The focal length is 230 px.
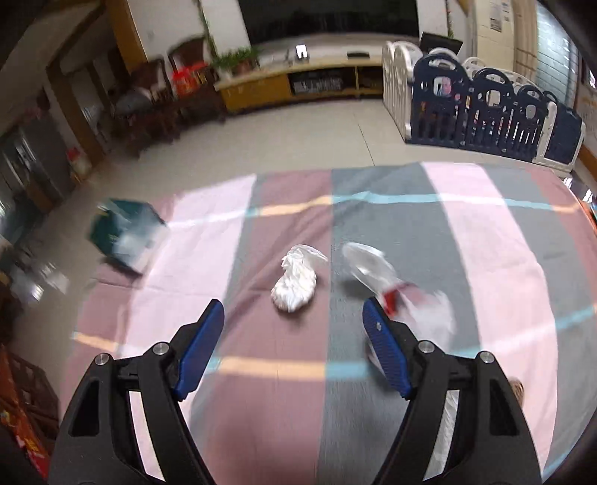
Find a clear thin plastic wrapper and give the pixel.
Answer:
[368,263]

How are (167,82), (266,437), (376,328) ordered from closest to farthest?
(376,328)
(266,437)
(167,82)

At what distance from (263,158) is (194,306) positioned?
1.30 metres

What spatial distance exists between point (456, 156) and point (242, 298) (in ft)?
4.75

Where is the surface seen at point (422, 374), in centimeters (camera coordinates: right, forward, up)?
(4.4, 6.2, -4.6)

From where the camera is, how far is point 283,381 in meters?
0.18

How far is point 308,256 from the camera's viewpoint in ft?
0.70

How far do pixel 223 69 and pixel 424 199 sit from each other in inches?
86.29

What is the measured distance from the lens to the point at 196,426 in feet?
0.50

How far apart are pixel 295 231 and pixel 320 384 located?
0.569 feet

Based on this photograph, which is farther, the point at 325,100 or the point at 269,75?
the point at 325,100

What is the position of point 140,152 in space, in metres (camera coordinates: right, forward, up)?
(-1.904, 2.181, 1.093)

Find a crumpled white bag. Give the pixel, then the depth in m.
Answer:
(294, 283), 0.203 m

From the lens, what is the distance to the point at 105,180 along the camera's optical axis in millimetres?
2132

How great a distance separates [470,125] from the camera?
3.108 ft

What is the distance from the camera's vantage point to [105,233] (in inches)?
10.22

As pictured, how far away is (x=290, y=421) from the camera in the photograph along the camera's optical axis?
151mm

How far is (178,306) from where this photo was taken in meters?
0.24

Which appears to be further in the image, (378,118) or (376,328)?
(378,118)
